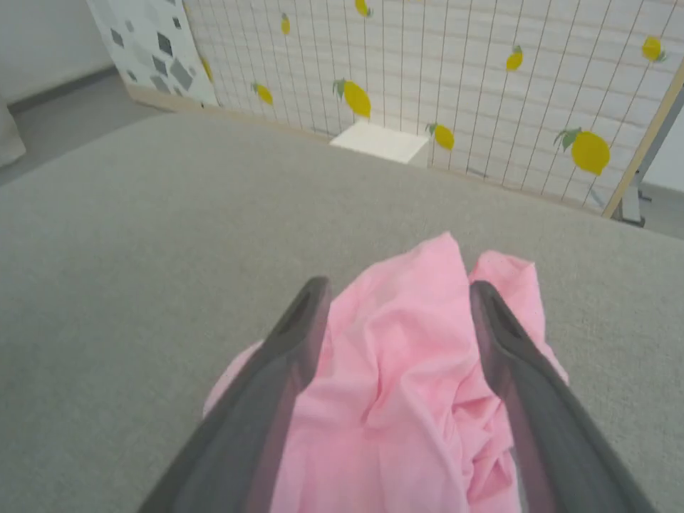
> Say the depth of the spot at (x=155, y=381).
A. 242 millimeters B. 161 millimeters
A.
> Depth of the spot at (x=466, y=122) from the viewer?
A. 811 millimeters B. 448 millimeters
A.
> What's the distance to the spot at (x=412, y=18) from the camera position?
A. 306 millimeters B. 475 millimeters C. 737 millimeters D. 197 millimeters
C.
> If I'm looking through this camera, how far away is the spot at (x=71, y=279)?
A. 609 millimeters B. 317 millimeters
B.
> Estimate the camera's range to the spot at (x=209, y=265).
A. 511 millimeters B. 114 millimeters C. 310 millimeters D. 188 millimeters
C.
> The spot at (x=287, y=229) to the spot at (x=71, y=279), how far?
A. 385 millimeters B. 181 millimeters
B.
